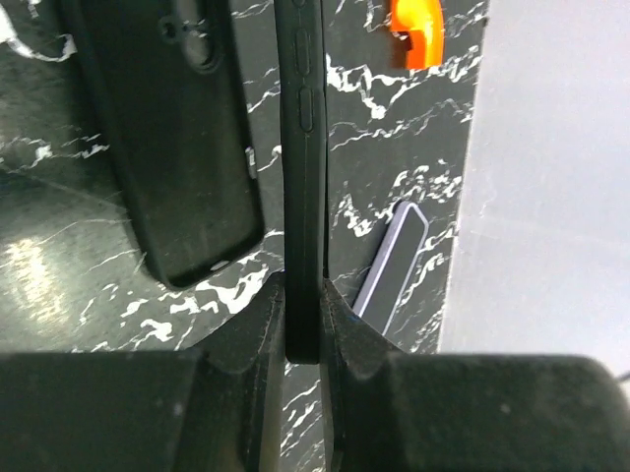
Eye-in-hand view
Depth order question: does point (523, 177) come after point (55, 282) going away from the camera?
Yes.
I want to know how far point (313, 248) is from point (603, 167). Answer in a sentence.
It's about 19.4 in.
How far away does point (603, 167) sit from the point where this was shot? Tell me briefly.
About 17.7 in from the camera.
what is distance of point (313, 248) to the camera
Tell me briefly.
Roughly 4.5 in from the viewpoint.
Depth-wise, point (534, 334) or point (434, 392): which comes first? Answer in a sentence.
Point (434, 392) is closer.
